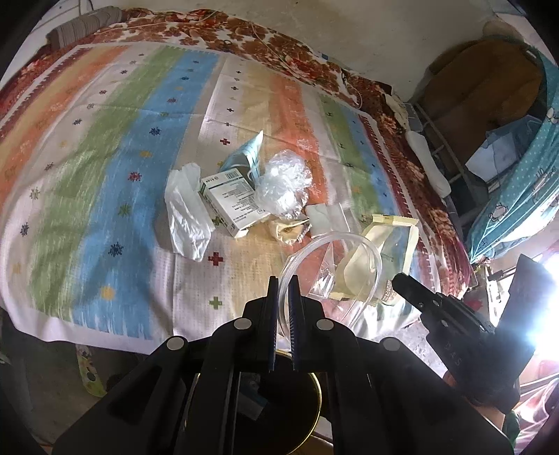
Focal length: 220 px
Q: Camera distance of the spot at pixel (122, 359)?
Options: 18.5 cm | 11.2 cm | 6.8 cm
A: 18.5 cm
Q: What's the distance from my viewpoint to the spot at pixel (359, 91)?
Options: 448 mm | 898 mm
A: 898 mm
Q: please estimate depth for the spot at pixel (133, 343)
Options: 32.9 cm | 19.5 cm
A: 19.5 cm
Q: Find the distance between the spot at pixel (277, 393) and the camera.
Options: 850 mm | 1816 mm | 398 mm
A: 398 mm
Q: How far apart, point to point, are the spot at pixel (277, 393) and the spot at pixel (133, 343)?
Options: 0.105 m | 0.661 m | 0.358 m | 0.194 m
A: 0.358 m
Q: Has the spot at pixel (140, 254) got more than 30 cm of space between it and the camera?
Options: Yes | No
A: No
